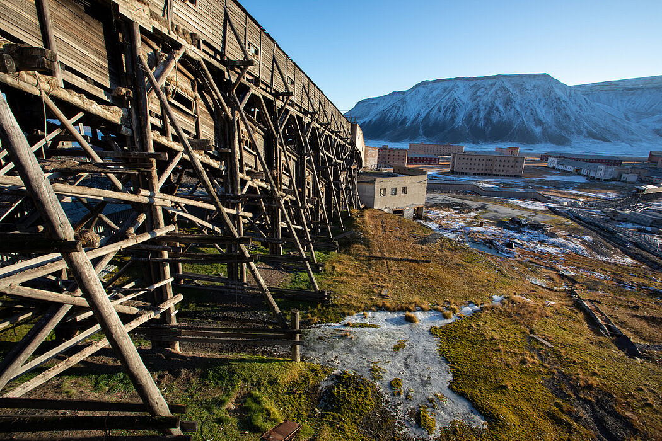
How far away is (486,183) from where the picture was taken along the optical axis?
69.1m

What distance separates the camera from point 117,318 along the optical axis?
296 centimetres

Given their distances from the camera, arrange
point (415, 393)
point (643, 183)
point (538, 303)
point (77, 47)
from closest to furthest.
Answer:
point (77, 47)
point (415, 393)
point (538, 303)
point (643, 183)

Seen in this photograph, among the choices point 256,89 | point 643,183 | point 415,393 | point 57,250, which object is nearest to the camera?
point 57,250

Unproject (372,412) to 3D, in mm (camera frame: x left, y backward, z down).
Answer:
(-897, -6297, 4182)

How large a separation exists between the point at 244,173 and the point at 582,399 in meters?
11.7

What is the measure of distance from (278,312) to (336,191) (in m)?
16.9

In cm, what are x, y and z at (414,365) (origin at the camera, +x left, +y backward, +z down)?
(-234, -811, 405)

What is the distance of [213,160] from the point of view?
918cm

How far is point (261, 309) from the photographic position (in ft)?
32.8

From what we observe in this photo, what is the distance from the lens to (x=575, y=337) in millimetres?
11086

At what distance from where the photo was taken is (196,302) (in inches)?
384

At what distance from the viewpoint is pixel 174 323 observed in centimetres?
656

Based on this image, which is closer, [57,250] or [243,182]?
[57,250]

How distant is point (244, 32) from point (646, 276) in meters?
29.8

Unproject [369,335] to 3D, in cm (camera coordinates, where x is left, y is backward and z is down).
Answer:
(-122, -926, 367)

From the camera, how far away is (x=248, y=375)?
6.62 metres

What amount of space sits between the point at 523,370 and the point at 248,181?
400 inches

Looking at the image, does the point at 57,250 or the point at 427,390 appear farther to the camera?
the point at 427,390

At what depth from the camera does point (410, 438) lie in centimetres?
581

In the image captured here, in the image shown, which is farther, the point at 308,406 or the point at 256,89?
the point at 256,89

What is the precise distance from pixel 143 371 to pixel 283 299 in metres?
7.77

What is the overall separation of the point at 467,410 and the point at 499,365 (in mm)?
2477
